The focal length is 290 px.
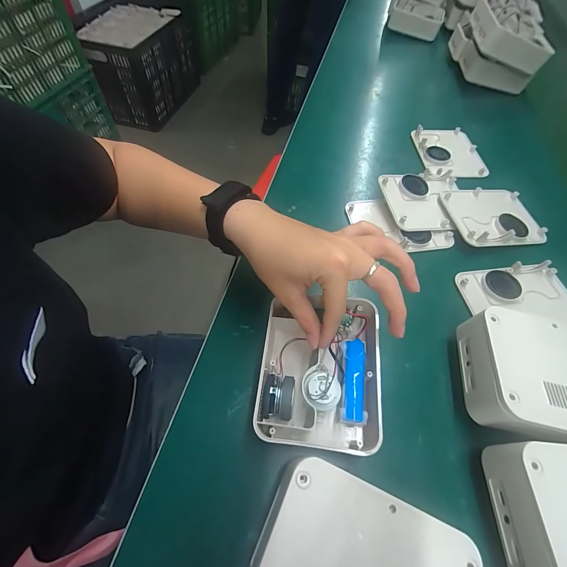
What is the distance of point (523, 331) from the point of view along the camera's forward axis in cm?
25.7

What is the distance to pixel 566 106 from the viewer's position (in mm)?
582

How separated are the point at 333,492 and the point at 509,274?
318 mm

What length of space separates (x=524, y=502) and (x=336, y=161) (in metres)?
0.44

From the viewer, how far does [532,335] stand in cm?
25.6

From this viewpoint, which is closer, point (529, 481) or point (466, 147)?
point (529, 481)

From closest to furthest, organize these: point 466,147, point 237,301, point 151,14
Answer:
point 237,301 → point 466,147 → point 151,14

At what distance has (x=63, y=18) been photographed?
1129 mm

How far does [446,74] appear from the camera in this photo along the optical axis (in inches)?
27.09

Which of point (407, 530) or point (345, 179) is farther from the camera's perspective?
point (345, 179)

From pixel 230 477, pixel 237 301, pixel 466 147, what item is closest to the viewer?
pixel 230 477

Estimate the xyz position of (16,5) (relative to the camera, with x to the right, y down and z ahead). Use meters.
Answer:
(-0.882, -0.920, 0.973)

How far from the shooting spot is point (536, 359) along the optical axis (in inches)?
9.60

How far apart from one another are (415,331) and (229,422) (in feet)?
0.69

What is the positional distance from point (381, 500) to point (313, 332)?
0.12 m

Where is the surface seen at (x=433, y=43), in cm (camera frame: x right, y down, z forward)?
(37.6, -60.4, 74.0)

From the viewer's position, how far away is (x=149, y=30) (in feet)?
5.34

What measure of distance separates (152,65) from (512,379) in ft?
6.67

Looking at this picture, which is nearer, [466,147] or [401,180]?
[401,180]

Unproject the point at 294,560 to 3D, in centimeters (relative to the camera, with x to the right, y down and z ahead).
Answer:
(0.6, 16.5, 17.5)

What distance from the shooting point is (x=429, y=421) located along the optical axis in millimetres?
270

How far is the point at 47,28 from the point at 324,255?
153.2 cm

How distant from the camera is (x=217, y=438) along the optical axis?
0.26 meters
